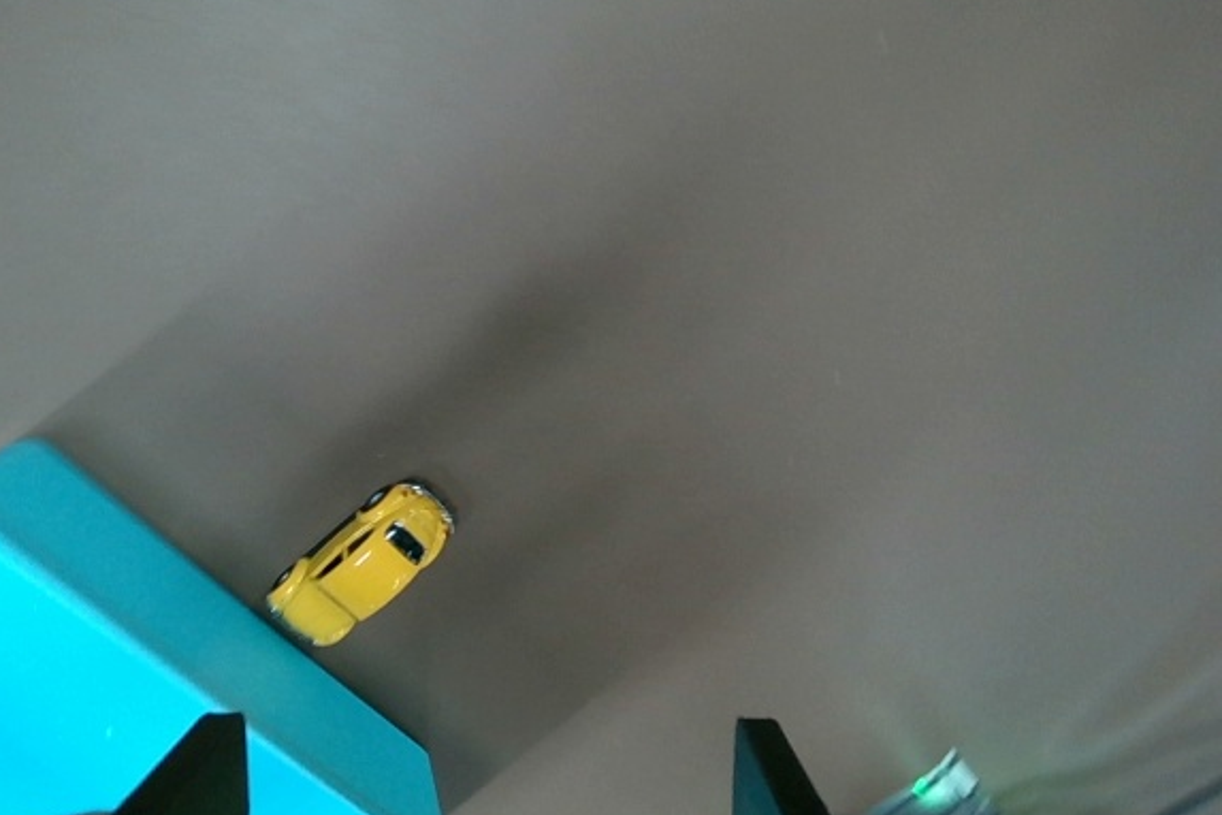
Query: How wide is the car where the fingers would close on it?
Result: 5 cm
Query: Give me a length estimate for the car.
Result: 11 cm
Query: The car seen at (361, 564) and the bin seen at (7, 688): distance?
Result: 22 cm
